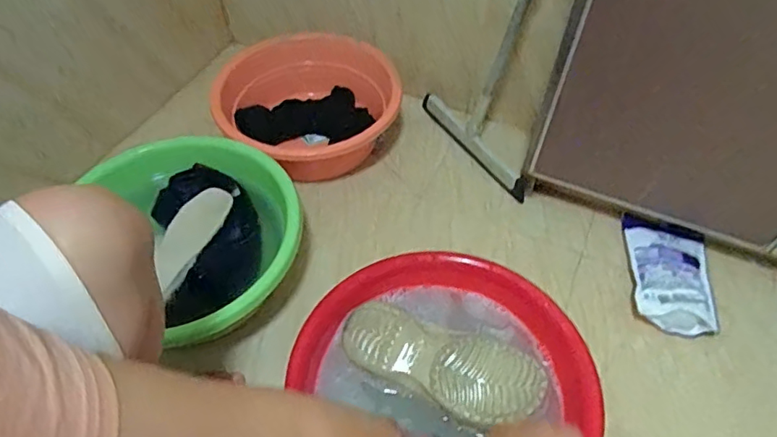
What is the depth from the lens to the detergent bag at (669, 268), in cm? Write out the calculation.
Edge pixels: (624, 215), (717, 332)
Actual size across the view ≈ 24.1 cm
Apparent size = sqrt((717 - 624)^2 + (332 - 215)^2) = 149 px
Focal length ≈ 540 px
Distance = focal length * actual size / apparent size = 540 * 24.1 / 149 = 87.3 cm
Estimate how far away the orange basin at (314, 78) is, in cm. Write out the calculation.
Edge pixels: (210, 106), (400, 106)
Actual size across the view ≈ 37.8 cm
Apparent size = 400 - 210 = 190 px
Distance = focal length * actual size / apparent size = 540 * 37.8 / 190 = 107.4 cm
